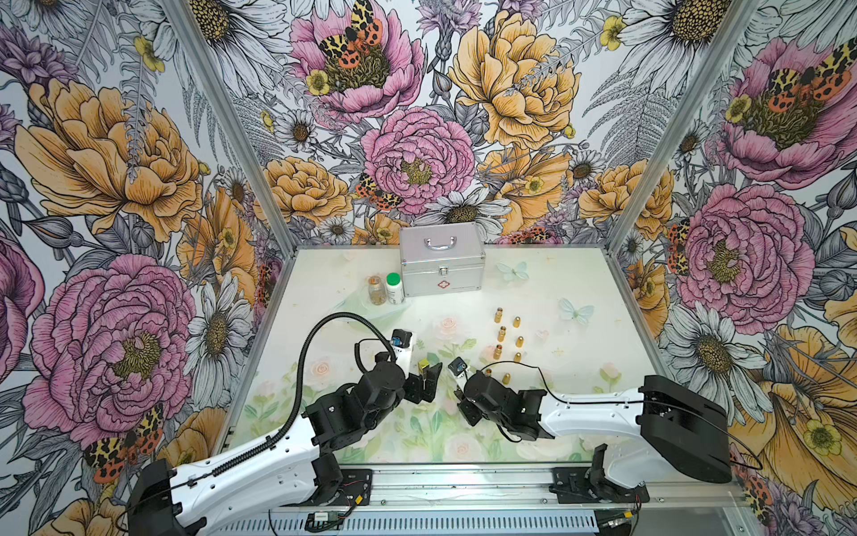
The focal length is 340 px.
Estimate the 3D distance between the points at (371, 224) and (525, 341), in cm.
65.4
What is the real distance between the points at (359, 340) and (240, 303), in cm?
53.7
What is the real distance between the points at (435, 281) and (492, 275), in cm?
21.0
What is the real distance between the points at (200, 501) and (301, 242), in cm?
95.9
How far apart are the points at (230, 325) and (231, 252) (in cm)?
20.1
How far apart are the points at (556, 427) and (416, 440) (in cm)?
37.8
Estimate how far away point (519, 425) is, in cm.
62.6
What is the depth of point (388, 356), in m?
0.722
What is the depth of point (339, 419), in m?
0.546
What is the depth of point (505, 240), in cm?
127.1
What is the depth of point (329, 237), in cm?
126.2
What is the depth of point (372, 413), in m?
0.576
